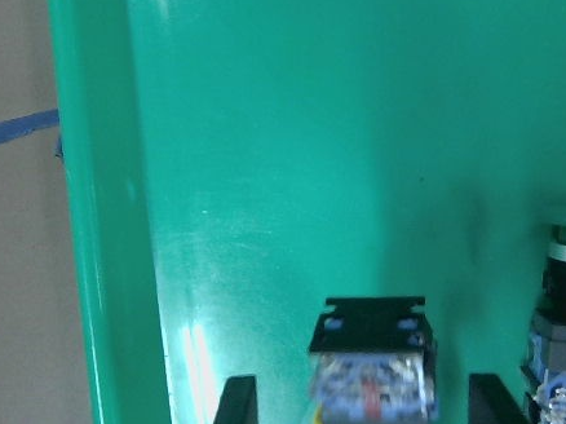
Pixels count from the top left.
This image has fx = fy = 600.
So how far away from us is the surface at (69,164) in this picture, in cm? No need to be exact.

23 cm

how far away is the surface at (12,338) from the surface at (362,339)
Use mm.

172 mm

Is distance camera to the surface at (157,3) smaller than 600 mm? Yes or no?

yes

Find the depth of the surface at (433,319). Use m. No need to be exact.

0.23 m

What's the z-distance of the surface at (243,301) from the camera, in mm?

245 mm

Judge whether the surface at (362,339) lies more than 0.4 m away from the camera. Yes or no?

no

